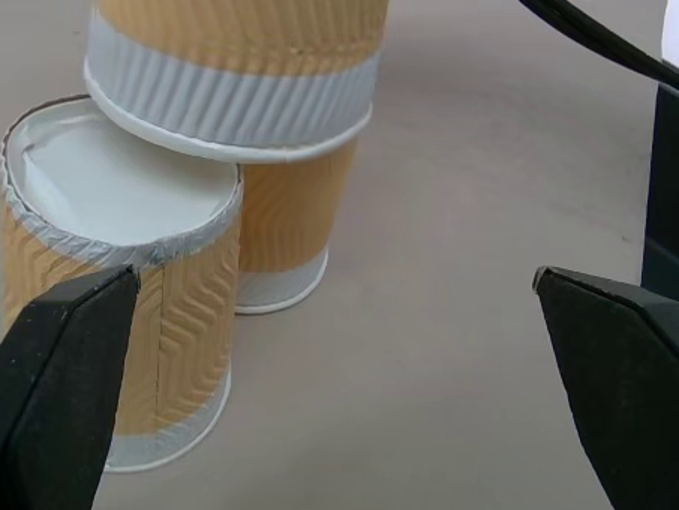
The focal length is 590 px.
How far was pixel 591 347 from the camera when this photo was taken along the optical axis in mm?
90

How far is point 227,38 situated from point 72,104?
0.154 ft

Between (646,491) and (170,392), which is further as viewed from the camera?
(170,392)

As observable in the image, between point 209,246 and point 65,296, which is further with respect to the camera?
point 209,246

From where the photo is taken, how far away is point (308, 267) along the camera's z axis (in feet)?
0.707

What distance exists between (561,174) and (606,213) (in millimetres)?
31

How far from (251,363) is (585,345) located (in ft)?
0.398

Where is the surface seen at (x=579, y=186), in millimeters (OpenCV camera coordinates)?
(124, -36, 321)

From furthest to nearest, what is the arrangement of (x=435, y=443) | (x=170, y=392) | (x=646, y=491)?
(x=435, y=443)
(x=170, y=392)
(x=646, y=491)

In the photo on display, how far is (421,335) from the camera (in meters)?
0.221

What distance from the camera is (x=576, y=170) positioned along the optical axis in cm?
33.2

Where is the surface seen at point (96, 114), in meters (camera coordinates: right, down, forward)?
(-0.060, -0.035, 0.140)

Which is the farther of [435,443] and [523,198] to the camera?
[523,198]

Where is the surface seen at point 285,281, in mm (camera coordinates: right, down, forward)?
(-20, 9, 210)

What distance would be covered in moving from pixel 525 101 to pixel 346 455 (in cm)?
27.1

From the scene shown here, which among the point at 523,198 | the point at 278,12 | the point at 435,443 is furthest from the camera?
the point at 523,198

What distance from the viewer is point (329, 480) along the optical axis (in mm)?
172

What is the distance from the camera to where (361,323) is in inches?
8.55

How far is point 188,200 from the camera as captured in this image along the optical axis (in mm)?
130

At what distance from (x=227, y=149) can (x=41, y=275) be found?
0.160 ft

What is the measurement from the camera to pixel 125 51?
0.403 ft

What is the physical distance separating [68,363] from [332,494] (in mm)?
118

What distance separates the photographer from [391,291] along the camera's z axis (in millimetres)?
232
